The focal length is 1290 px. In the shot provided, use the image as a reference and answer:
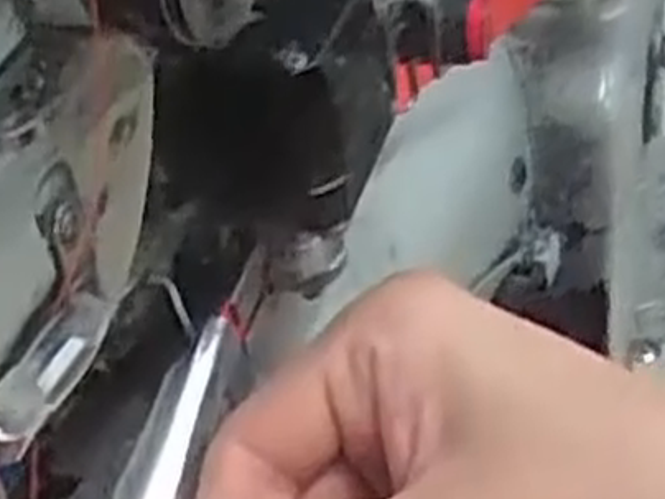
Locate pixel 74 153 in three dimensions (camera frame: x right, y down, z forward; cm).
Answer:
(-4.0, -1.5, 20.6)

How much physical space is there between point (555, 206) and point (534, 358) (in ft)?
0.659

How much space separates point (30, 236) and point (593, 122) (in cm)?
27.3

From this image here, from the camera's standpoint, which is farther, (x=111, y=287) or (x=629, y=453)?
(x=629, y=453)

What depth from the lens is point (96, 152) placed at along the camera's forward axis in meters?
0.212

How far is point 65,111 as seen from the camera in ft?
0.659

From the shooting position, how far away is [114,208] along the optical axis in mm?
220

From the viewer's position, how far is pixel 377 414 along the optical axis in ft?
0.836

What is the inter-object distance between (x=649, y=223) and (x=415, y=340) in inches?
14.04

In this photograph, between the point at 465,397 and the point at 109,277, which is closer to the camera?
the point at 109,277

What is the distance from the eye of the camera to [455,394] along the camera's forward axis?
248mm

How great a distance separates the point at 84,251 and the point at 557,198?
26.4 cm

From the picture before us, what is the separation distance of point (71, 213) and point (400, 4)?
0.346ft

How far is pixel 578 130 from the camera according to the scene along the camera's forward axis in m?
0.434

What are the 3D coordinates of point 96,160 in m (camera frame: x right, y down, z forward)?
(-0.038, -0.014, 0.212)

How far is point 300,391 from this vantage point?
0.263 metres

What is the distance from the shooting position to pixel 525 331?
0.264 metres

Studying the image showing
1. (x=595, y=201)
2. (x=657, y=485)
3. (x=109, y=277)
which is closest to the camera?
(x=109, y=277)

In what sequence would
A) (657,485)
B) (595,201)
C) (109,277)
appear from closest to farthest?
(109,277) < (657,485) < (595,201)

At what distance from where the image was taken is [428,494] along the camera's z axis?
239mm

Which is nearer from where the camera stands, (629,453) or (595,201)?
(629,453)

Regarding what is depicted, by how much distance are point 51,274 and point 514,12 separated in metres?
0.218

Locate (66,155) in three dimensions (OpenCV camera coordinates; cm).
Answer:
(-4.1, -1.5, 20.4)
